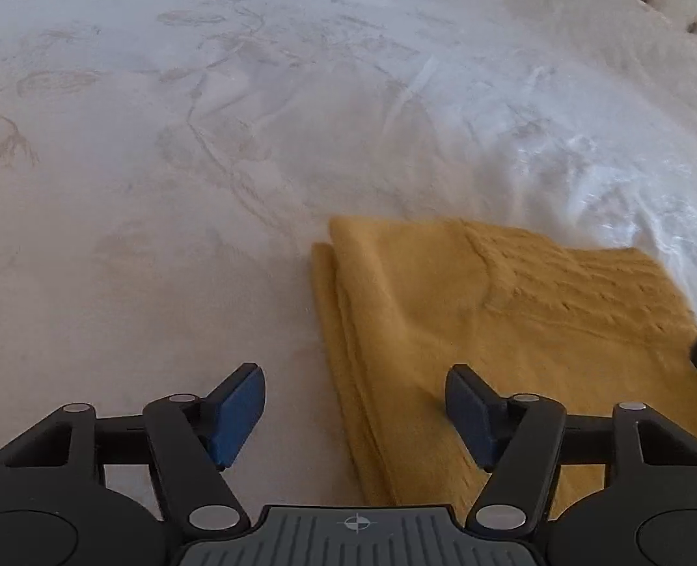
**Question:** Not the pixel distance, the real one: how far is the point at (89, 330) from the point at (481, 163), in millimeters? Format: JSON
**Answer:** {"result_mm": 278}

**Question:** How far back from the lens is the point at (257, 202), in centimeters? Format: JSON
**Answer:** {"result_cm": 24.8}

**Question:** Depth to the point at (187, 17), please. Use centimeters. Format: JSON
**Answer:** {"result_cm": 37.1}

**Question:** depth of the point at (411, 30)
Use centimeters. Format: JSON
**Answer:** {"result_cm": 47.7}

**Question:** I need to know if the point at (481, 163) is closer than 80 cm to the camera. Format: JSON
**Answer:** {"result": true}

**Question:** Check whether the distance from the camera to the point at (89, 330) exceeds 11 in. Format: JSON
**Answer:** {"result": false}

